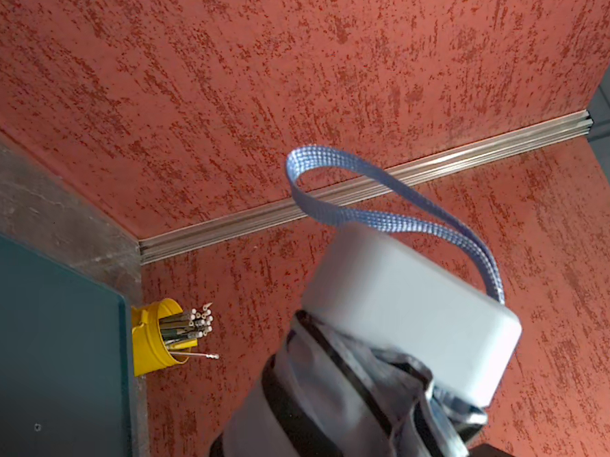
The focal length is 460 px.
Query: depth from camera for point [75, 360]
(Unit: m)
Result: 0.324 metres from the camera.
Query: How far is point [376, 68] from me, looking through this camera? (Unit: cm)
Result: Roughly 70.6 centimetres.
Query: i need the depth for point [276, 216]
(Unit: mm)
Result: Looks like 978 millimetres.
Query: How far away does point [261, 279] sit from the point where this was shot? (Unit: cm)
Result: Approximately 94.6 centimetres.
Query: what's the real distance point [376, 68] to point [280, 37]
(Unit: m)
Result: I get 0.153 metres.
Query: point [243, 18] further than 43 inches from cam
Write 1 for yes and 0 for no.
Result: 0
